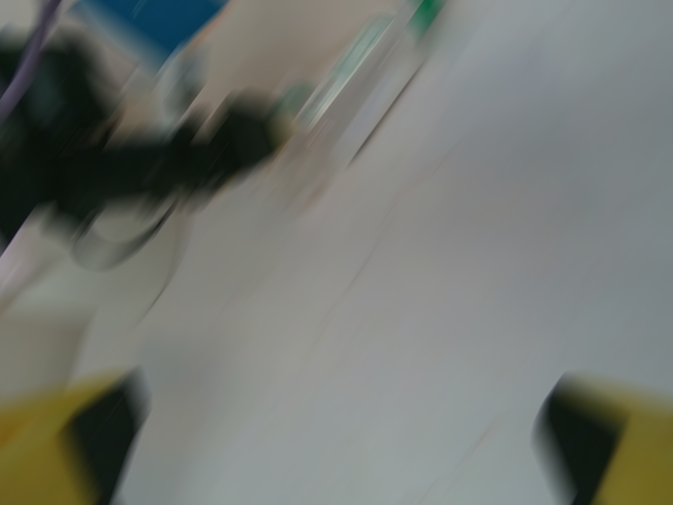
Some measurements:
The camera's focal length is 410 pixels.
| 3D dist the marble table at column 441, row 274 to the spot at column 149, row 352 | 42.6 centimeters |
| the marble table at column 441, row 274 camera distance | 32.1 centimeters |
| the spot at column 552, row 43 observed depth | 33.0 centimeters |
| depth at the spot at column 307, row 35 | 50.6 centimeters |
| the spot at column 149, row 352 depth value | 55.8 centimeters |
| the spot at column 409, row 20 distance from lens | 38.8 centimeters |
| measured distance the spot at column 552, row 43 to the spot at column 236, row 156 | 27.4 centimeters |
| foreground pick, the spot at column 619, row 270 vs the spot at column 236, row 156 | the spot at column 619, row 270 |
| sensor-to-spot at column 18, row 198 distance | 27.0 centimeters |
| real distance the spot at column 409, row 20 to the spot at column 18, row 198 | 35.5 centimeters |
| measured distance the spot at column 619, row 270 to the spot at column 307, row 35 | 43.3 centimeters |
